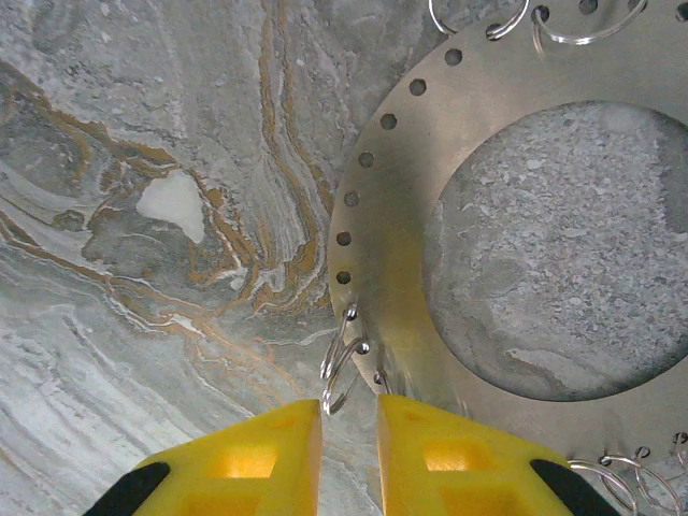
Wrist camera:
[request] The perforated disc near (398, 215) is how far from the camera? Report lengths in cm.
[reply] 11.9
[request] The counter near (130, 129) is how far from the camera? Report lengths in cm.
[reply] 11.8
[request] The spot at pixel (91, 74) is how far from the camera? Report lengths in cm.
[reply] 11.5
